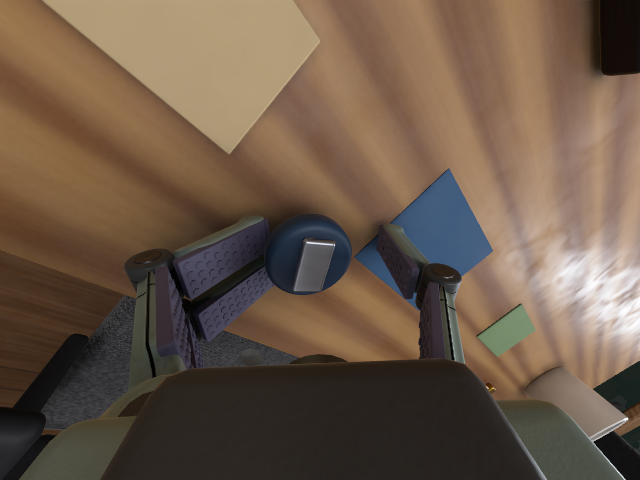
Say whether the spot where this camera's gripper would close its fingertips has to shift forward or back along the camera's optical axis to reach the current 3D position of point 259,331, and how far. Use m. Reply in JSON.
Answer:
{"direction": "forward", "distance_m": 0.033}

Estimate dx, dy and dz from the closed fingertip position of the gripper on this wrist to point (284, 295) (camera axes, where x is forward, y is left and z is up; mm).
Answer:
(22, 21, -33)

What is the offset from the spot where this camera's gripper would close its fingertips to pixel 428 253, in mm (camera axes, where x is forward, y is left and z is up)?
(37, -85, -5)

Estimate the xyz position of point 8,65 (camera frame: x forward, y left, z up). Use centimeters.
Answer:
(7.4, 10.2, 5.7)

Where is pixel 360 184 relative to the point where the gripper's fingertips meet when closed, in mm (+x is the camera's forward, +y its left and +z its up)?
(-4, -27, 37)

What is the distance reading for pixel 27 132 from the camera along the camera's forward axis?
0.08 meters

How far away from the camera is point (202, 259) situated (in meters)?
0.09

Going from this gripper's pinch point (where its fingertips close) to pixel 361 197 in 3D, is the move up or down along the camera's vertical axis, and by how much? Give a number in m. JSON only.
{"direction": "up", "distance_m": 0.030}

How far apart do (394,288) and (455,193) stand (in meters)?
0.08

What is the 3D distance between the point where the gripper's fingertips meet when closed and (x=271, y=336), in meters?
0.09

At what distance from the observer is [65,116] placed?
83mm

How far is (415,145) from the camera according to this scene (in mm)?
125

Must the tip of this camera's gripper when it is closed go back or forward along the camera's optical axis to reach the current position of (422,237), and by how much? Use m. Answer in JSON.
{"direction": "forward", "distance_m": 0.027}

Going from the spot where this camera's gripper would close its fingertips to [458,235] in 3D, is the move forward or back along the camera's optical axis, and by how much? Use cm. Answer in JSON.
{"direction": "forward", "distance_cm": 3.6}

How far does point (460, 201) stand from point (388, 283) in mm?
76

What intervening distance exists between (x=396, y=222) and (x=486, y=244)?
0.09m

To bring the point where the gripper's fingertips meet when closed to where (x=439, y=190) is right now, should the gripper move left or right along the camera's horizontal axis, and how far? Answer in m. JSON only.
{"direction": "right", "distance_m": 0.080}

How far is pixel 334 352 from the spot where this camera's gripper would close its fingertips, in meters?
0.12

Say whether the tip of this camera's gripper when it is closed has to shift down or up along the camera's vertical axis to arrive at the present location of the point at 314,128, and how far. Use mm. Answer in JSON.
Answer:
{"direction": "up", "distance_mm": 58}

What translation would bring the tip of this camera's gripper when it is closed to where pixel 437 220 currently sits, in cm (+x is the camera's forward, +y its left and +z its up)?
(2.3, -8.5, 1.9)
